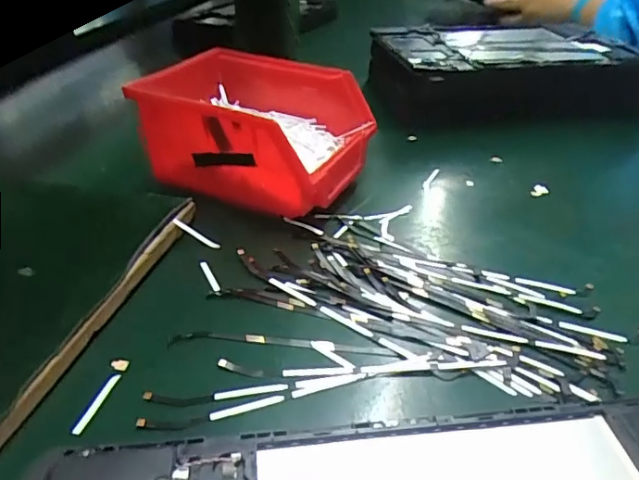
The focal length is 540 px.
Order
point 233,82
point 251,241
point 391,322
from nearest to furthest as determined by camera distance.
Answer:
point 391,322 < point 251,241 < point 233,82

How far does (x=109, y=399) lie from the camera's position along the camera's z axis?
23.5 centimetres

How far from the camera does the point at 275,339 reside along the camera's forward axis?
266 mm

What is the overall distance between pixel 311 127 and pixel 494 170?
148 mm

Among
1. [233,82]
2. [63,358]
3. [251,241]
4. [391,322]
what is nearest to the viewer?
[63,358]

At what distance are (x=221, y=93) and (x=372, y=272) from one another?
21.4cm

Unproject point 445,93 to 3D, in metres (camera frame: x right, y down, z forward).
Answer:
(0.106, -0.124, 0.453)

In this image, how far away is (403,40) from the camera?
0.551 meters

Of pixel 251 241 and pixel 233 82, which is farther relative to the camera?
pixel 233 82

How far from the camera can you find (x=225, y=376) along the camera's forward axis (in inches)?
9.65

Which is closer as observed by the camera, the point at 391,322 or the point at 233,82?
the point at 391,322

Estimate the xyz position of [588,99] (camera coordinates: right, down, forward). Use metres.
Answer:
(0.236, -0.123, 0.473)

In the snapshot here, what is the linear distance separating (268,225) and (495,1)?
1.849 feet

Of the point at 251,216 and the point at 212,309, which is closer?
the point at 212,309

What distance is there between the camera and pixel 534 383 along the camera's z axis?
9.68 inches

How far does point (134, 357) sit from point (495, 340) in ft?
0.576

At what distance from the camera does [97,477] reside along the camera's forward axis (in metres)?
0.173

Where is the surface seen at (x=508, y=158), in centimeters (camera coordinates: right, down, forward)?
(15.3, -6.6, 43.6)

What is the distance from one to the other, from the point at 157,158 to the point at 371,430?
0.257 metres

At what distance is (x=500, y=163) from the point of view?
430 millimetres

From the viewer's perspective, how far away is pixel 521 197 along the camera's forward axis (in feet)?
1.279

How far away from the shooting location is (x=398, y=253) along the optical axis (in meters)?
0.328

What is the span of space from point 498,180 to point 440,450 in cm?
25.7
